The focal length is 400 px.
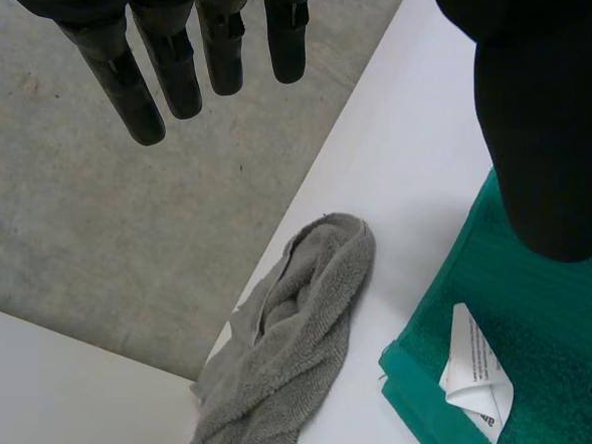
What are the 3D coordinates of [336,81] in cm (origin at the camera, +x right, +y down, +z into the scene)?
(6.6, -22.9, 64.3)

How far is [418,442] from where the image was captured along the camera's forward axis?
0.204 metres

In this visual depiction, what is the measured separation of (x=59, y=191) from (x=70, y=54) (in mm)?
194

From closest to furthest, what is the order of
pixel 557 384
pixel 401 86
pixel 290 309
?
1. pixel 557 384
2. pixel 290 309
3. pixel 401 86

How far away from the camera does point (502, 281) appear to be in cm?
20.5

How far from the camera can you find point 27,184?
56.5 centimetres

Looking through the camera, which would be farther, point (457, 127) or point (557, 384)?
point (457, 127)

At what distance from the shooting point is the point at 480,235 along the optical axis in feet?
0.760

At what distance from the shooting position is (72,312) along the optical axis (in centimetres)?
61.4

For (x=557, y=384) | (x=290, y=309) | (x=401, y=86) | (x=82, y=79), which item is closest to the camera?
(x=557, y=384)

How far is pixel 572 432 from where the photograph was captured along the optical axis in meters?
0.147

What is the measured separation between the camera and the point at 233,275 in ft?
2.175

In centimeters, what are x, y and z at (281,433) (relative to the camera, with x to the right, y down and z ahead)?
(-1.1, 16.3, 30.2)

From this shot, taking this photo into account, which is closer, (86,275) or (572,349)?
(572,349)

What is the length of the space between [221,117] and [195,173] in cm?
9.6

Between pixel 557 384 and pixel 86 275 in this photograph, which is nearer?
pixel 557 384

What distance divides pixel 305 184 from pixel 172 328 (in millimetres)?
326

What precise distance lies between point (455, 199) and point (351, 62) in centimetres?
44.5

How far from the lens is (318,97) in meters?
0.641

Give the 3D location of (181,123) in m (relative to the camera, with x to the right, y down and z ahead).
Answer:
(-0.174, -0.150, 0.598)

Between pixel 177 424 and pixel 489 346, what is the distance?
496 mm

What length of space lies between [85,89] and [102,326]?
1.195ft

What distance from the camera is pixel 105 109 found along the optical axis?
1.871 ft
